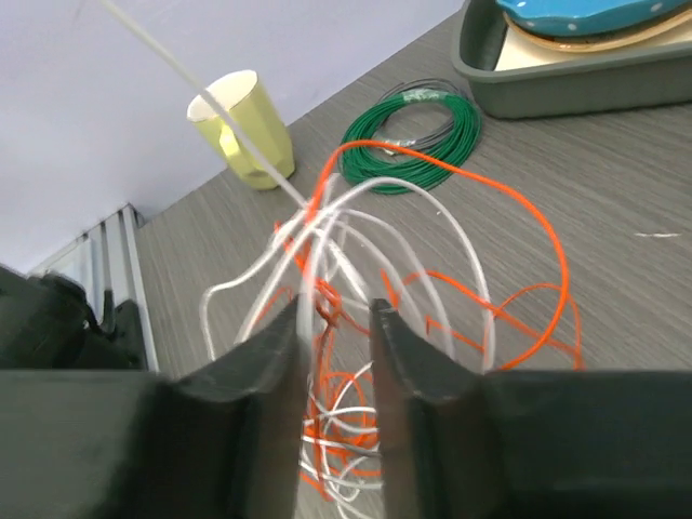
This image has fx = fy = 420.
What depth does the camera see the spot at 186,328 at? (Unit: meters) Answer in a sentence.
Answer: The spot at 186,328 appears at a camera distance of 0.405 meters.
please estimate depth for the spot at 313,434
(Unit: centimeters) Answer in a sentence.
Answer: The range from the camera to the spot at 313,434 is 28.1 centimeters.
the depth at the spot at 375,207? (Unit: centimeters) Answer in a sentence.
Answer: The spot at 375,207 appears at a camera distance of 40.9 centimeters.
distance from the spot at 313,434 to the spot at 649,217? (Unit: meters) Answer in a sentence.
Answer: A straight line from the spot at 313,434 to the spot at 649,217 would be 0.277 meters long.
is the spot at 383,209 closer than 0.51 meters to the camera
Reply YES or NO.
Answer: YES
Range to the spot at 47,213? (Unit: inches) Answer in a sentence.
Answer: Measured from the camera, the spot at 47,213 is 22.4 inches away.
